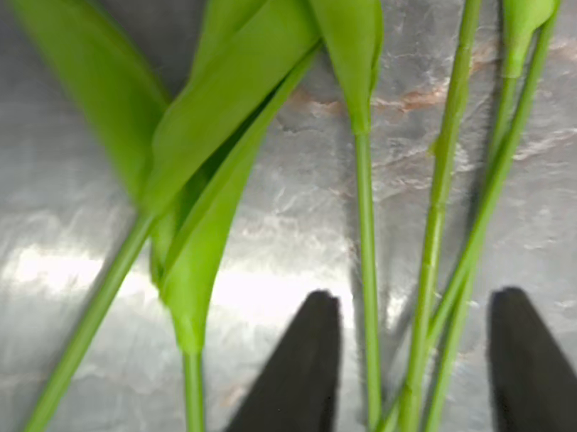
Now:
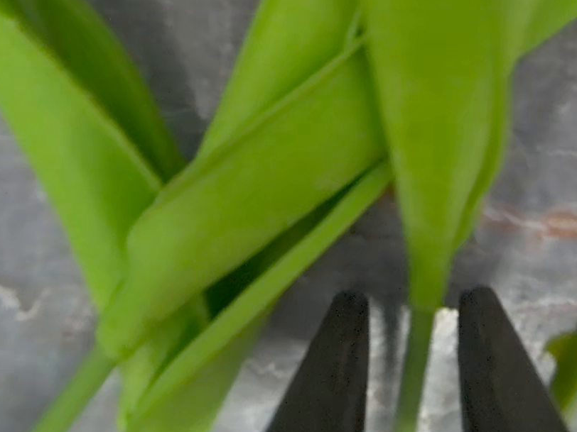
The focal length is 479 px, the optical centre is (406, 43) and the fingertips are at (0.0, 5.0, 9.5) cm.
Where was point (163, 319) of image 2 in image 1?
[182, 186]
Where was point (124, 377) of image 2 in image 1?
[155, 240]
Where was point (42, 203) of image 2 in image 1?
[71, 148]
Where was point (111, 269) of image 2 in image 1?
[137, 162]
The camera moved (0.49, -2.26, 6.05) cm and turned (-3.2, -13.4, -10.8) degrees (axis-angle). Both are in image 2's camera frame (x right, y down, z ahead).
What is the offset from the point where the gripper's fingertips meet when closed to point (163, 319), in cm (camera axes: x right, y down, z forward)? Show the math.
Match in image 1: (182, 186)
Lens distortion: small
With the camera's turn undone = (182, 186) rotated by (3.2, 13.4, 10.8) degrees = (291, 117)
Parallax in y = 117 − 319 = -202 px
Pixels from centre = 117 − 43 = 74 px
Depth = (focal length × move down − pixels from centre × move ahead) / parallax = (479 × (-2.26) − 74 × 6.05) / (-202) = (-1082.54 − 447.7) / (-202) = -1530.24 / (-202) = 7.6 cm
Right of the camera ≈ -3.9 cm
Down from the camera ≈ 4.1 cm
Offset = (right, down, depth) − fingertips = (-3.9, 4.1, 7.6) − (0.0, 5.0, 9.5) = (-3.9, -0.9, -1.9) cm
Would closing now pinch that exact spot? maybe
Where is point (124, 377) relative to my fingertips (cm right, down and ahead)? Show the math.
Match in image 1: (155, 240)
Lens distortion: small
With the camera's turn undone = (155, 240) rotated by (3.2, 13.4, 10.8) degrees = (261, 158)
Parallax in y = 158 − 377 = -219 px
Pixels from centre = 158 − 43 = 115 px
Depth = (focal length × move down − pixels from centre × move ahead) / parallax = (479 × (-2.26) − 115 × 6.05) / (-219) = (-1082.54 − 695.75) / (-219) = -1778.29 / (-219) = 8.1 cm
Right of the camera ≈ -4.8 cm
Down from the camera ≈ 5.3 cm
Offset = (right, down, depth) − fingertips = (-4.8, 5.3, 8.1) − (0.0, 5.0, 9.5) = (-4.8, 0.3, -1.4) cm
Would closing now pinch that exact spot? maybe
